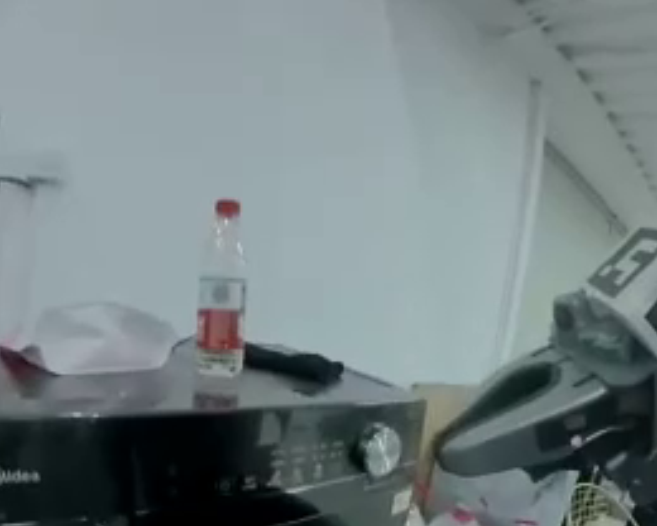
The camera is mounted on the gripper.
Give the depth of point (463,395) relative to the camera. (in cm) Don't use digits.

One hundred sixty-seven centimetres

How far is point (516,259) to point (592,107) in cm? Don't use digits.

One hundred twenty-eight centimetres

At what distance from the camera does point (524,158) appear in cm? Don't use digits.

One hundred ninety-seven centimetres

